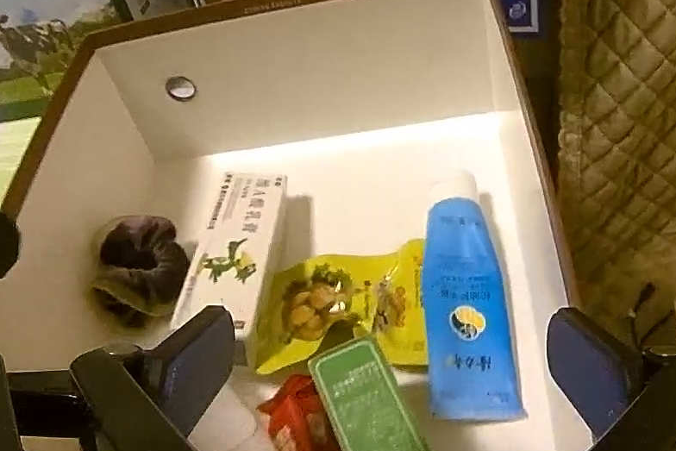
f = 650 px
<question>To set a sponge in the opposite half of the image from the blue hand cream tube, should the robot put it in the right or left half?
A) right B) left</question>
<answer>B</answer>
<question>Splitting the photo down the middle, which half would be safe to throw away if the blue hand cream tube is needed, right or left?
A) left B) right</question>
<answer>A</answer>
